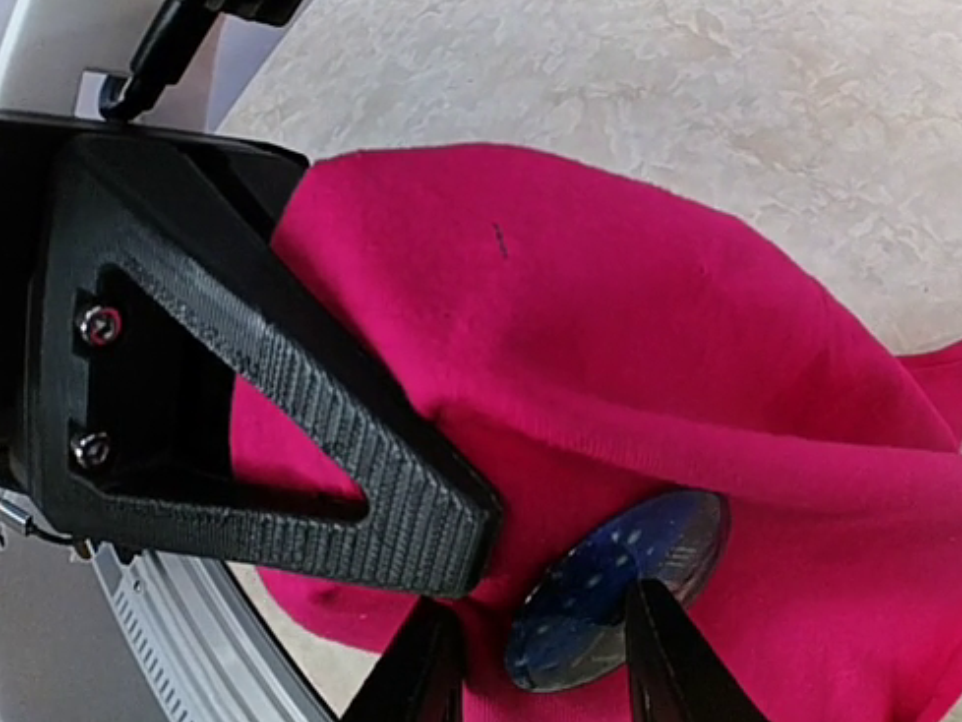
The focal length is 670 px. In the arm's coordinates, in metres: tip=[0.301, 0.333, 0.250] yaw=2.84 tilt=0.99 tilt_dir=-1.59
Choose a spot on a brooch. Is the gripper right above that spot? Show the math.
Brooch: at (616, 579)
Where the gripper would land: (536, 611)
Gap right in the picture: about 0.014 m
Gap up in the picture: about 0.004 m
Picture right, in the arm's axes = (cos(yaw), sin(yaw)) = (cos(2.84), sin(2.84)) = (-0.955, 0.297)
Picture up, in the arm's axes = (-sin(yaw), cos(yaw)) = (-0.297, -0.955)
Move = gap right * picture right + gap up * picture up = 0.014 * (-0.955, 0.297) + 0.004 * (-0.297, -0.955) = (-0.015, 0.000) m
New position = tip + move = (0.301, 0.333) + (-0.015, 0.000) = (0.286, 0.333) m
Length of the move = sqrt((-0.015)^2 + 0.000^2) = 0.015 m
Lined up (within 0.02 m)? 0.015 < 0.02, so yes
